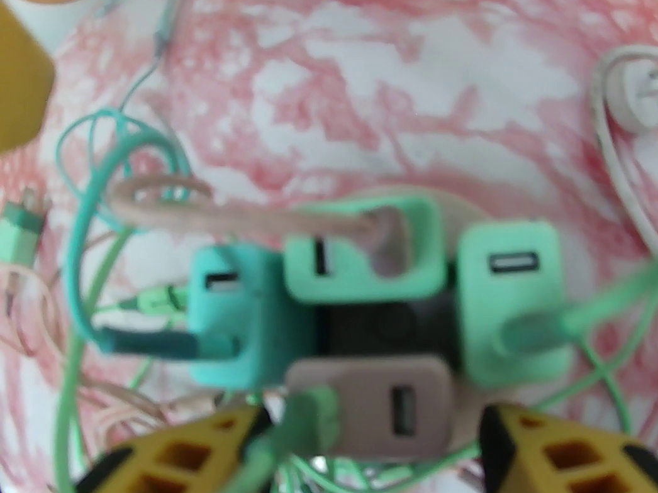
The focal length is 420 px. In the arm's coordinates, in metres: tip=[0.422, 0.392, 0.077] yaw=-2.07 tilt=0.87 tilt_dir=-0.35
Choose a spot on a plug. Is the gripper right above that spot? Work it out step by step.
Plug: pixel (641, 92)
Spot straight below the gripper: (386, 434)
Gap right in the image: about 0.113 m
Gap up in the image: about 0.124 m
Image right, in the arm's axes = (cos(yaw), sin(yaw)) = (cos(-2.07), sin(-2.07)) = (-0.479, -0.878)
Image up, in the arm's axes = (-sin(yaw), cos(yaw)) = (0.878, -0.479)
Move = gap right * image right + gap up * image up = 0.113 * (-0.479, -0.878) + 0.124 * (0.878, -0.479) = (0.055, -0.159) m
Goal = tip + move = (0.422, 0.392) + (0.055, -0.159) = (0.477, 0.233) m
Length of the move = sqrt(0.055^2 + (-0.159)^2) = 0.168 m
Lined up (within 0.02 m)? 0.168 >= 0.02, so no
